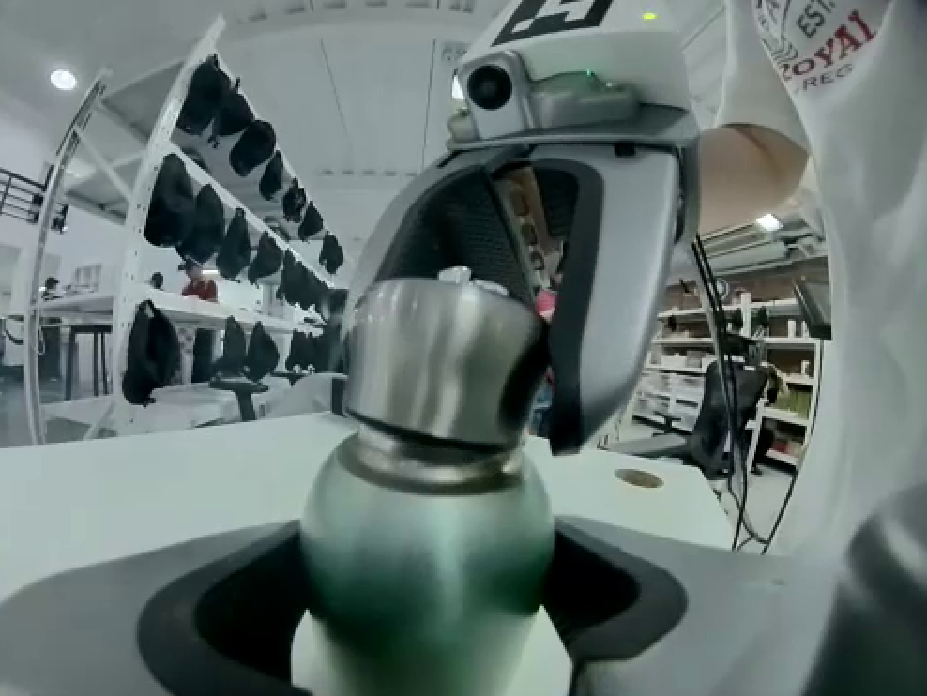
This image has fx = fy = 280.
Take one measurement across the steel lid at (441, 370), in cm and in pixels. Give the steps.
True span ≈ 3.8 cm
Opposite edges: (426, 438), (462, 281)
Span in the image = √((462 - 426)² + (438 - 281)²) = 161 px
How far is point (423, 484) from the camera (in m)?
0.07
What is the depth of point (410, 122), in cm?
202.0
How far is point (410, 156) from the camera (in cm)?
254.9
